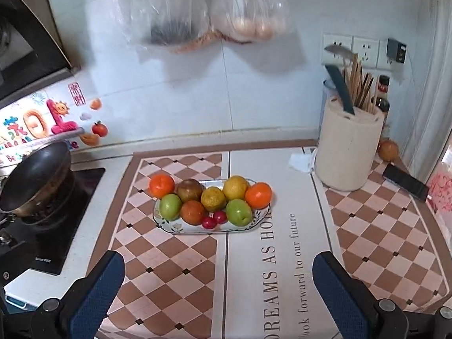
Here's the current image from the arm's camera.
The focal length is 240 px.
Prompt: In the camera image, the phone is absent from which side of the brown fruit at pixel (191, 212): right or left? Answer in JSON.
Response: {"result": "left"}

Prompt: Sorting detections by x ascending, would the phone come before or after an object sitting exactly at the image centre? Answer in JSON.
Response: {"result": "after"}

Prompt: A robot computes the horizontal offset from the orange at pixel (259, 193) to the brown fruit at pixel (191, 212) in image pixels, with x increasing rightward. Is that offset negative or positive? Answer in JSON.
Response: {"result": "negative"}

